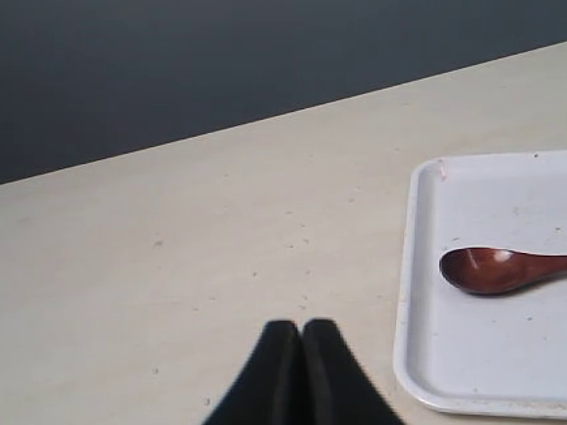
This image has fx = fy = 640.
> What is the distance between the camera and the surface at [386, 415] in inches?
3.3 in
> What is the distance between the camera and the surface at [11, 29] in inches?
33.1 in
> What is the distance between the camera and the surface at [28, 20] in inches?
33.1 in
